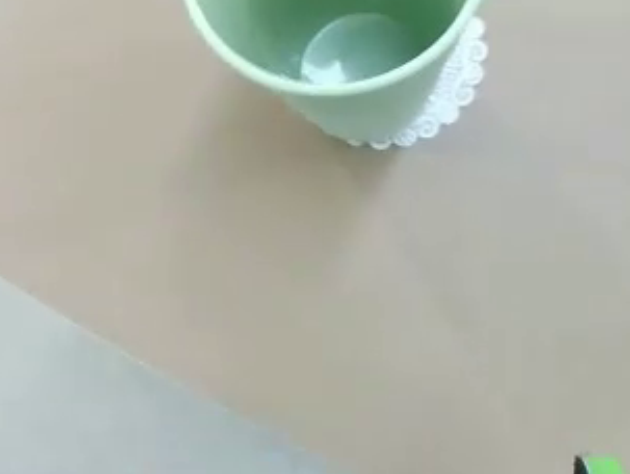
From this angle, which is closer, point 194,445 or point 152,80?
point 152,80

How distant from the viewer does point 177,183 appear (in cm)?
35.7

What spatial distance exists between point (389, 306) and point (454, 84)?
109 mm

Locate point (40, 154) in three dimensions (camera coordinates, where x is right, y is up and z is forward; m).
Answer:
(-0.139, 0.041, 0.364)

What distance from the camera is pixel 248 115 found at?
355mm

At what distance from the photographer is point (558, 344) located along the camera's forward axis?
34.0 cm

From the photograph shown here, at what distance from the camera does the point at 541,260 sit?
34.2cm

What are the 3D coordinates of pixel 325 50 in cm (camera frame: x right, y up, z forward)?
(0.4, 8.9, 35.4)

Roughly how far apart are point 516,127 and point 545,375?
11.8 centimetres

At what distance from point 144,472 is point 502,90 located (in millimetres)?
1021

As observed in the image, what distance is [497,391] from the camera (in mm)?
342

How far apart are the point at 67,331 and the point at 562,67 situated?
1.038 metres

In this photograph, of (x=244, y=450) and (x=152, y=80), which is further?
(x=244, y=450)

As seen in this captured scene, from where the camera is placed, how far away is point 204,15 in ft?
0.661

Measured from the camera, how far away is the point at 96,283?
36.0cm

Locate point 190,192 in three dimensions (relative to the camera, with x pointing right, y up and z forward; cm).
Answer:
(-6.0, 2.1, 35.7)

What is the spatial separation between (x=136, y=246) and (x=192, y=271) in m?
0.031

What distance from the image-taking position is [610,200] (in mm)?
340

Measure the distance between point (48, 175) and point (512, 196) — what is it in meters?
0.227

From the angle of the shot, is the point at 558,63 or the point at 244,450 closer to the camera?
the point at 558,63

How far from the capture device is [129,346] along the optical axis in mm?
358
